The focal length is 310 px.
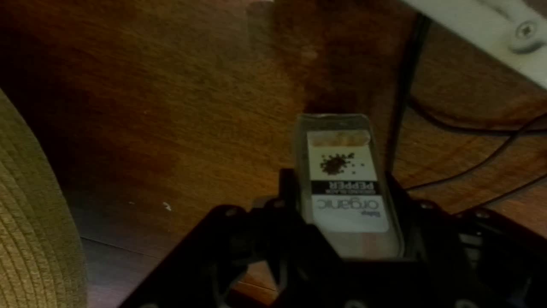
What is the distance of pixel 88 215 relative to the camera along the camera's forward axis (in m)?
0.280

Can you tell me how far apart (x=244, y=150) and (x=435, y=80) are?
121 millimetres

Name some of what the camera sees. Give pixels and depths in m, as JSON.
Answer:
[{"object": "tan woven hat", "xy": [34, 222], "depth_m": 0.162}]

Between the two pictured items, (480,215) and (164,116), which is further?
(164,116)

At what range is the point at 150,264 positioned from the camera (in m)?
0.324

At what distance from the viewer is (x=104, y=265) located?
0.335 meters

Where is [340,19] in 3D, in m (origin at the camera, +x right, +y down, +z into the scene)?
(0.031, -0.066, 0.153)

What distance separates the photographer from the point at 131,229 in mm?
287

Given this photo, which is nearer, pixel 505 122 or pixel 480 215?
pixel 480 215

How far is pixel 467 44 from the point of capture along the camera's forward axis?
15.5 centimetres

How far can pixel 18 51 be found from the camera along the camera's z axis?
182 mm

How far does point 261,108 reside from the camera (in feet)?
0.623

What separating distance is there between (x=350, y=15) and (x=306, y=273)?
0.124 meters

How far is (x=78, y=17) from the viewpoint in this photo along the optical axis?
0.543 ft

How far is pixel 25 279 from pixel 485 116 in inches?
10.47

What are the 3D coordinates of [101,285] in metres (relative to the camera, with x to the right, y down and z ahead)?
(-0.204, 0.152, 0.368)

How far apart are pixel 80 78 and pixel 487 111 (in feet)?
0.782

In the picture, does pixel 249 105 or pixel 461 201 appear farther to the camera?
pixel 461 201
